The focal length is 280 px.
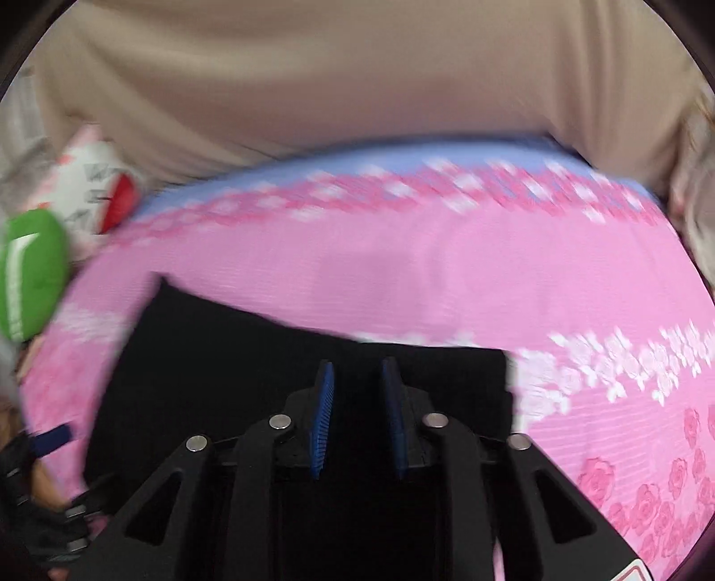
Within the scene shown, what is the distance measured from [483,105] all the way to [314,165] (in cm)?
29.4

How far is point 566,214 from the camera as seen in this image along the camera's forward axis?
0.252 m

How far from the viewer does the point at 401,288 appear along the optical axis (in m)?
0.226

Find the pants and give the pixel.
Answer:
[214,357]

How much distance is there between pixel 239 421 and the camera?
0.469 feet

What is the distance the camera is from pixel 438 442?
7.1 centimetres

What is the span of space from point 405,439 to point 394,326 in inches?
5.24

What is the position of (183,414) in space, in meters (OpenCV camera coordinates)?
(-0.119, 0.077, 0.149)

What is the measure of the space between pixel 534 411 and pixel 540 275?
0.406 feet

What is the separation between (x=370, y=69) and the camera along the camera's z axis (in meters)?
0.266

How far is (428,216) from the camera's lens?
28.5 centimetres

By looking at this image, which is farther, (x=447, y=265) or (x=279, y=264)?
(x=279, y=264)

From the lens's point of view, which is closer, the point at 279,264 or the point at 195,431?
the point at 195,431

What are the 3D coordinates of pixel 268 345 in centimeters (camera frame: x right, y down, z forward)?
(-5.8, 2.8, 16.9)

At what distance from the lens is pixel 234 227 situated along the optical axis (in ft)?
1.166

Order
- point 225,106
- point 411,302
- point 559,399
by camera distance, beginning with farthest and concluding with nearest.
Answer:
1. point 225,106
2. point 411,302
3. point 559,399

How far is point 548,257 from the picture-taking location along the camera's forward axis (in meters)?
0.218

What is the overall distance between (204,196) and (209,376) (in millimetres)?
467
